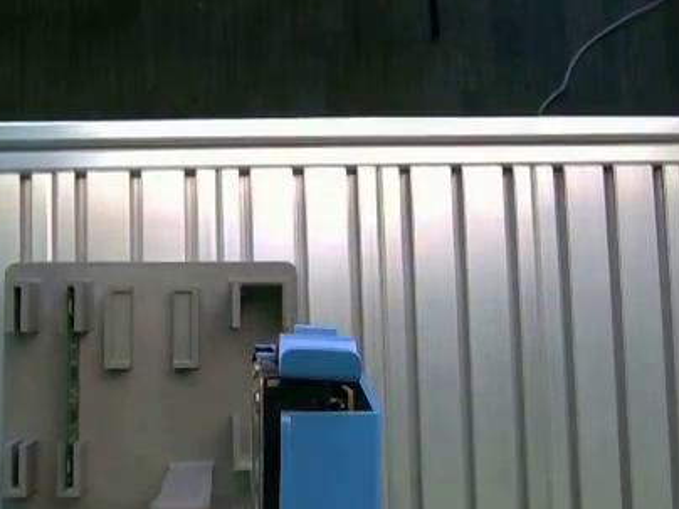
### Please report how much more distance separates the camera from the point at (x=378, y=88) than from the point at (x=547, y=415). Measure in millimeters.
Around 851 mm.

### The point at (x=318, y=362) further away than the point at (x=340, y=234)? Answer yes or no.
No.

### At what distance from the camera does the point at (x=483, y=230) appear in millimeters?
Around 512 mm.

### What distance is the point at (x=412, y=504) from the camera at in millimeters?
Around 482 mm.

### how far away is the point at (x=12, y=365) from the camera in this shot
Measure in millimeters.
Around 436 mm.

### What is the Euclidean distance between the point at (x=547, y=415) and the point at (x=483, y=230) in millimeters?
Around 145 mm.

